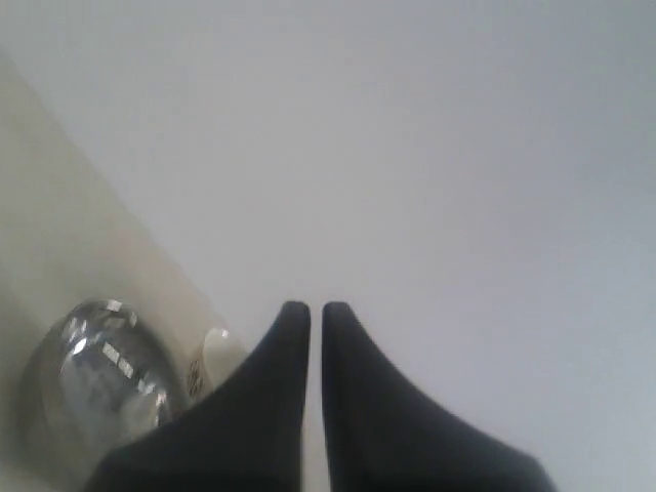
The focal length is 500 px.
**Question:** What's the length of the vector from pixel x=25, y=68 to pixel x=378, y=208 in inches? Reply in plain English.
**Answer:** Looks like 17.9 inches.

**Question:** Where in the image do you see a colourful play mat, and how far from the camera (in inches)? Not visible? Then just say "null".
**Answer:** null

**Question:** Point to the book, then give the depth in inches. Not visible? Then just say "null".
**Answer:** null

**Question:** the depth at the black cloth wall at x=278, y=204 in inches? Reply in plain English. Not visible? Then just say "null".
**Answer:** null

